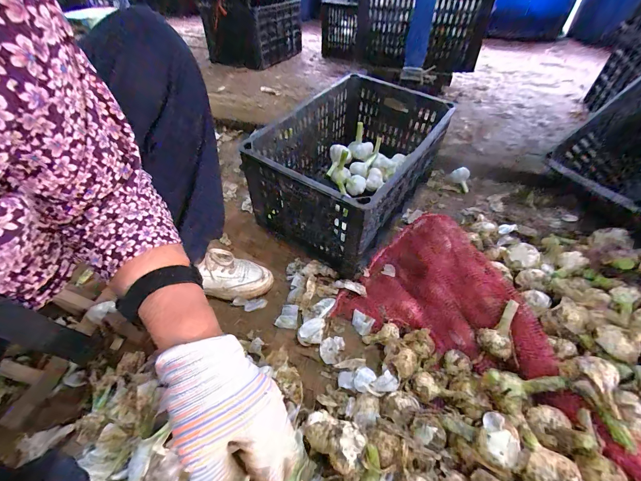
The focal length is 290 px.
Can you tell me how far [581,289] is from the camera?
1.673ft

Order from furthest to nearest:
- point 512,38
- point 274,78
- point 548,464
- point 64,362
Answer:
point 512,38, point 274,78, point 64,362, point 548,464

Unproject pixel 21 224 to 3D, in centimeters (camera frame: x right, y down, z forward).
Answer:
(-18.9, -1.0, 18.6)

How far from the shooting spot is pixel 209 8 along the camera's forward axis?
1.324 meters

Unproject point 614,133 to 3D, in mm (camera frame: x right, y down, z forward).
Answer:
(685, -248, 682)

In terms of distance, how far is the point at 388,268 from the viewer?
647mm

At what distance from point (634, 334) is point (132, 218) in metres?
0.652

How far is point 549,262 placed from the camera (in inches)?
22.74

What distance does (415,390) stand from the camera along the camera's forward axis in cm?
45.2

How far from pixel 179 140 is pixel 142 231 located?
0.279m

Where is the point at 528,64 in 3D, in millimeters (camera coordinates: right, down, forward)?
(1134, -961, 1596)

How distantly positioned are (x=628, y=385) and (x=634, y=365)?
3.0 cm

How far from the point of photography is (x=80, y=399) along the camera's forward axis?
0.476 metres

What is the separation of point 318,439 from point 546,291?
1.472 feet

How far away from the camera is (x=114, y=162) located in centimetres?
26.6

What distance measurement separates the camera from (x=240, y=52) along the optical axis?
1.346 metres

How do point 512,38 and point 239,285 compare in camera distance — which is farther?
point 512,38

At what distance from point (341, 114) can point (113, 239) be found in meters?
0.691

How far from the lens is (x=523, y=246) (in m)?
0.559

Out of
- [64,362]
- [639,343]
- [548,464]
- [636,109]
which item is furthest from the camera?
[636,109]

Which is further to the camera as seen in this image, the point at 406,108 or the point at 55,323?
the point at 406,108

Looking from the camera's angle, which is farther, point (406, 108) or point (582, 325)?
point (406, 108)

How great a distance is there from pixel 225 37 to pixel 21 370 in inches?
56.57
